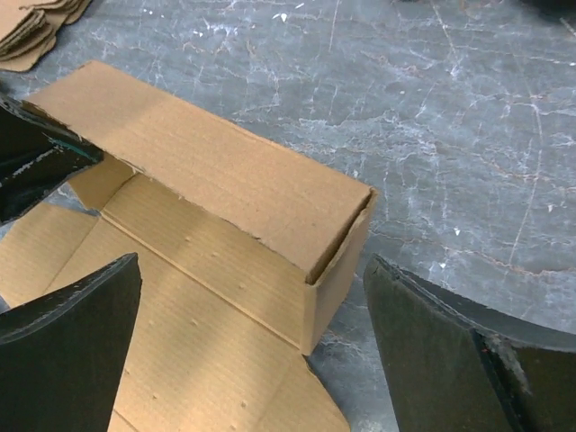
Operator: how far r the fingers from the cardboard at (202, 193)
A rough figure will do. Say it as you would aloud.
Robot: Four centimetres
